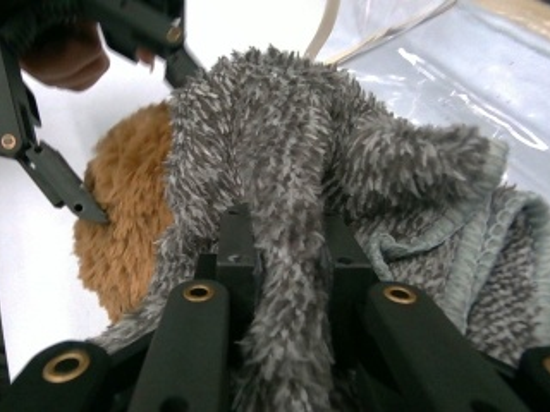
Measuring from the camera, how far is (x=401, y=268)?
10.0 cm

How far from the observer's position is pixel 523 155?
0.938 ft

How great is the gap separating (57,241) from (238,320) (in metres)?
0.233

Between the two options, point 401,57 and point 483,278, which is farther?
point 401,57

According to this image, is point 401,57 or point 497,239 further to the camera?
point 401,57

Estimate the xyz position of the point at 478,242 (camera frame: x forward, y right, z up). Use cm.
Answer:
(9.7, 5.0, -0.9)

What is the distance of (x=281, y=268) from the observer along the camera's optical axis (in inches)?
3.03

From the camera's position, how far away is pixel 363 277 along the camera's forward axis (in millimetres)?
75

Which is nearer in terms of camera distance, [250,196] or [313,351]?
[313,351]

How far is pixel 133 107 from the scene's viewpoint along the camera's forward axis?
1.099 feet

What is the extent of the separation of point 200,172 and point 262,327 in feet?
0.169

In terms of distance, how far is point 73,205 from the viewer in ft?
0.462

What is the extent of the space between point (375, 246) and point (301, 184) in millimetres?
28

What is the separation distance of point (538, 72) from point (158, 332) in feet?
1.292

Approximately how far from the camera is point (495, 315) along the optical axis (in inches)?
3.73

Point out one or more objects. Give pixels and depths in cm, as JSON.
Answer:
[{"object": "grey fuzzy knitted garment", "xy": [358, 163], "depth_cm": 9.8}]

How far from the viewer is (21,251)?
250mm

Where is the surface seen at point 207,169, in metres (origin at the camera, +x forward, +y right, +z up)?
(0.107, -0.020, 0.011)
